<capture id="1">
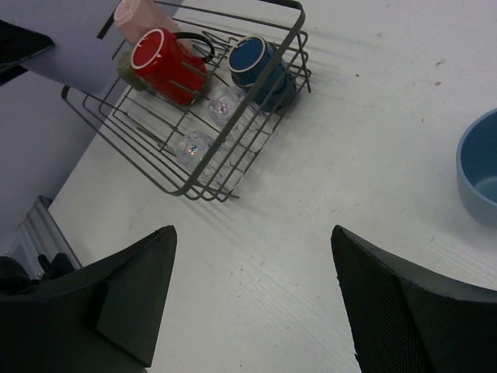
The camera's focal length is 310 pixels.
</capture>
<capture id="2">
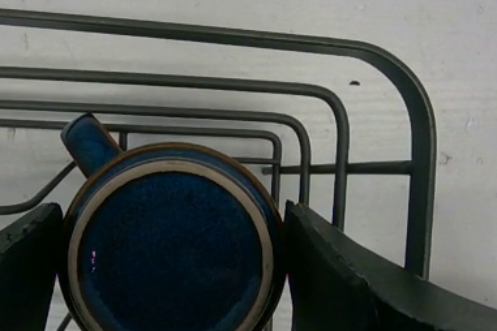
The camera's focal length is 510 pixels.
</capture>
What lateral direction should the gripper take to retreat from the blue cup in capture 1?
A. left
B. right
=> A
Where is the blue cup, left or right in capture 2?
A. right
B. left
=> B
